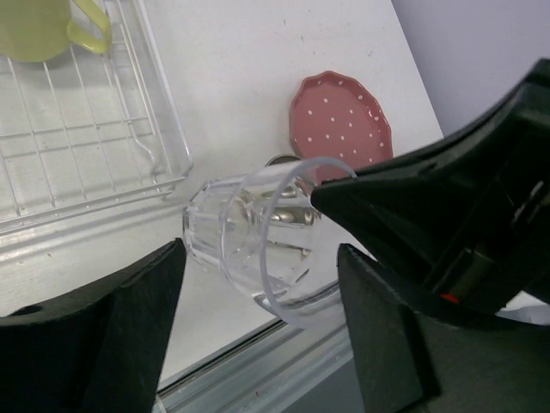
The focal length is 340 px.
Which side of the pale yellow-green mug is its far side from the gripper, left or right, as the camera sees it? left
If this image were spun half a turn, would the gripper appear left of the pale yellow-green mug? yes
